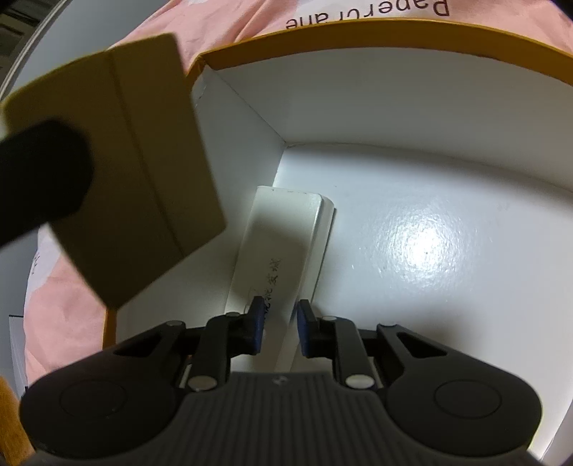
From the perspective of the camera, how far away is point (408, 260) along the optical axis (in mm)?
162

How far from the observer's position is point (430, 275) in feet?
0.504

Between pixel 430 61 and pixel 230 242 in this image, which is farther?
pixel 230 242

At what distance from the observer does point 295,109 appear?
0.160 meters

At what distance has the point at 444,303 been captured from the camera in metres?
0.146

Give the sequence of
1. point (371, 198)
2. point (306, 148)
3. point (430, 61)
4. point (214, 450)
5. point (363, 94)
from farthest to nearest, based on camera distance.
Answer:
point (306, 148)
point (371, 198)
point (363, 94)
point (430, 61)
point (214, 450)

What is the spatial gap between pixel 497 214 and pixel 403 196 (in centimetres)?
7.0

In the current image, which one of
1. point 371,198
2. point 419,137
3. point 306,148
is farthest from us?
point 306,148

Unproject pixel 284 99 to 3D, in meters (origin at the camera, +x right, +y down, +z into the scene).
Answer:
(0.002, -0.089, 0.152)

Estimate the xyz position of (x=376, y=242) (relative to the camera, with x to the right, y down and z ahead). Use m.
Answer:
(0.064, 0.000, 0.174)

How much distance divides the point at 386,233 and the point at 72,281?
308 mm

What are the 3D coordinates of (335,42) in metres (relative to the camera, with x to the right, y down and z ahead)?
(0.024, -0.090, 0.095)

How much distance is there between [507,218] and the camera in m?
0.132

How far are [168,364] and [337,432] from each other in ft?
0.159

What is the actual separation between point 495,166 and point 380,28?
0.405ft

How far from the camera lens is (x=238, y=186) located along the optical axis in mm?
180

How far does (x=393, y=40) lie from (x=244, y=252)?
0.518 feet

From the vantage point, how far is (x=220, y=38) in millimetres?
247

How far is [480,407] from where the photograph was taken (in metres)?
0.039

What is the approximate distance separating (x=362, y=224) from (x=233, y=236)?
9.0 centimetres

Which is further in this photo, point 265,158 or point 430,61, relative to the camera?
point 265,158

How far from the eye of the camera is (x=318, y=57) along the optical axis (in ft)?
0.356

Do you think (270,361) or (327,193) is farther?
(327,193)
